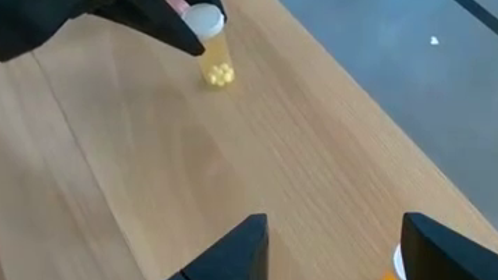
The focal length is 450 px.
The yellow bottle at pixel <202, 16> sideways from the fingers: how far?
7.4 cm to the left
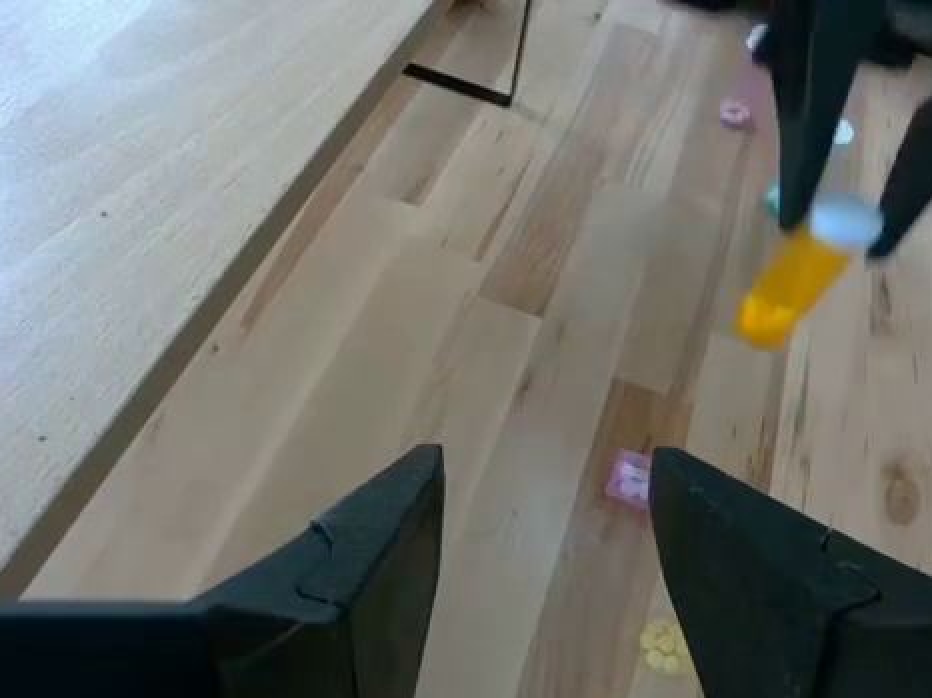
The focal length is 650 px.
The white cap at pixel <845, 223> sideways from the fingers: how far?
11.1 cm to the right
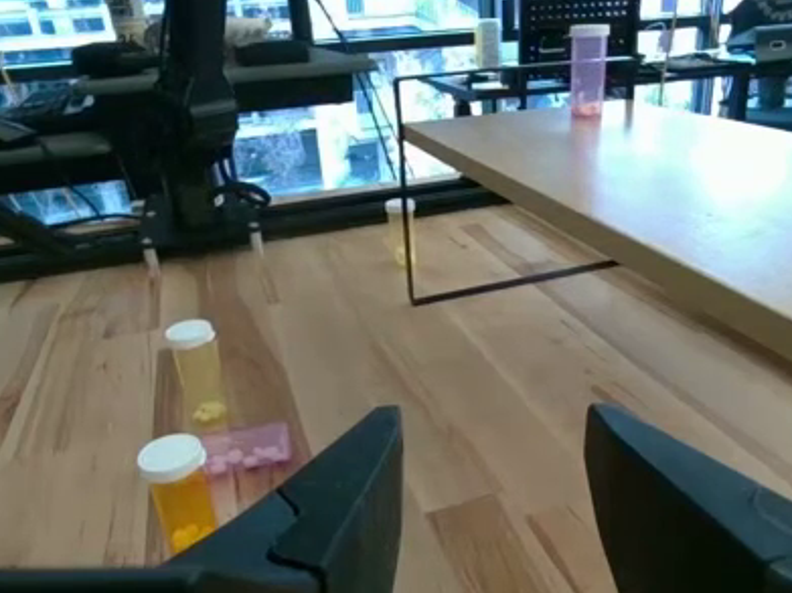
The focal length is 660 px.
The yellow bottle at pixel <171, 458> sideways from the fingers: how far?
12.4 cm to the left
